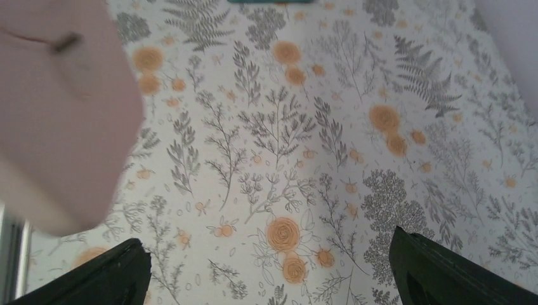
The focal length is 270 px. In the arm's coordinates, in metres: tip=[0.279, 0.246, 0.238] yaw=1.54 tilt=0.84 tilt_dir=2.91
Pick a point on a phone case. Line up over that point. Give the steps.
Phone case: at (72, 114)
Going straight down, the gripper lands at: (236, 258)
Error right in the picture ≈ -0.062 m
Error up in the picture ≈ 0.034 m
Picture right, in the arm's axes = (cos(yaw), sin(yaw)) = (cos(1.54), sin(1.54)) = (0.031, 1.000)
Picture up, in the arm's axes = (-sin(yaw), cos(yaw)) = (-1.000, 0.031)
Move = error right · picture right + error up · picture up = -0.062 · (0.031, 1.000) + 0.034 · (-1.000, 0.031) = (-0.036, -0.061) m
Goal = tip + move = (0.279, 0.246) + (-0.036, -0.061) = (0.243, 0.185) m
Distance to move = √((-0.036)² + (-0.061)²) = 0.071 m
Lined up before the move (within 0.02 m)? 0.071 ≥ 0.02, so no
